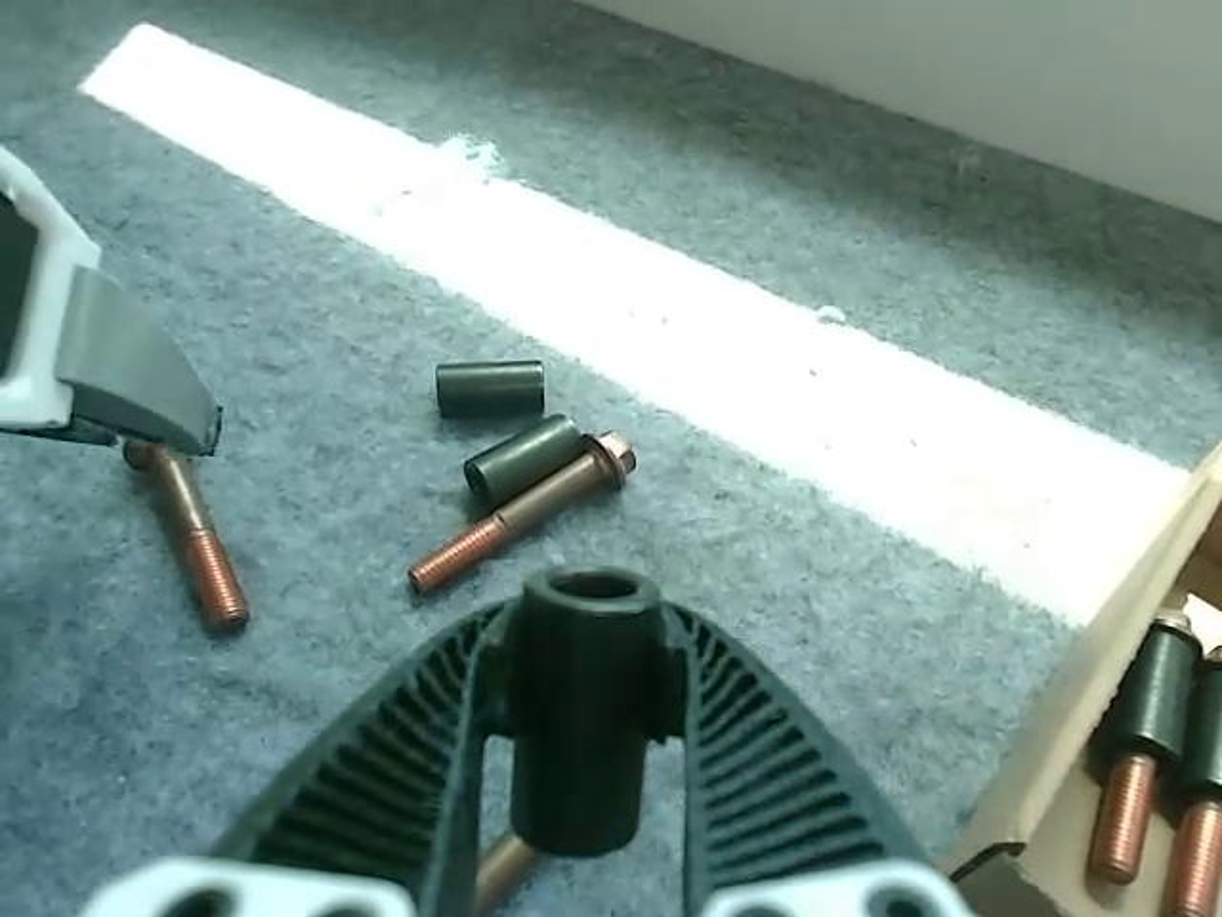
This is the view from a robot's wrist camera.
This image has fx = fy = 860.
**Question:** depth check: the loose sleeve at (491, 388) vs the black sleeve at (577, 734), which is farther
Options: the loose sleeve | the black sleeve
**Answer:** the loose sleeve

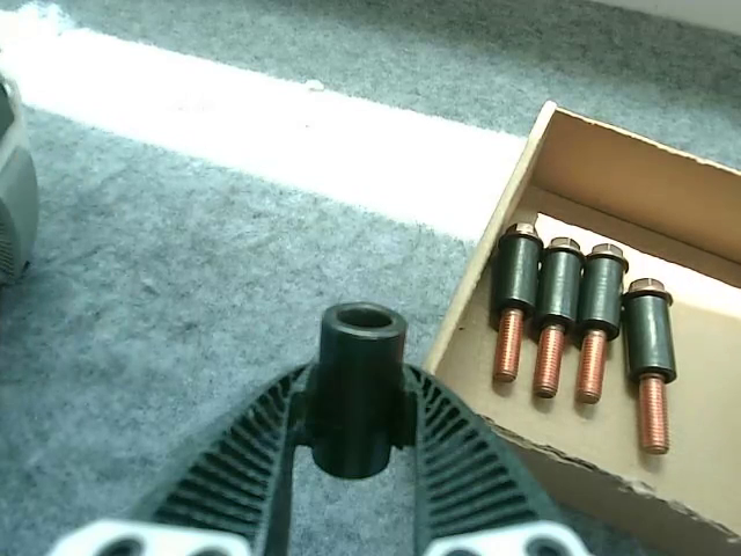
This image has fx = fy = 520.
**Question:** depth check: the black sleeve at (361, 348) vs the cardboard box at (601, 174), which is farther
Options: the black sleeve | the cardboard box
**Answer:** the cardboard box

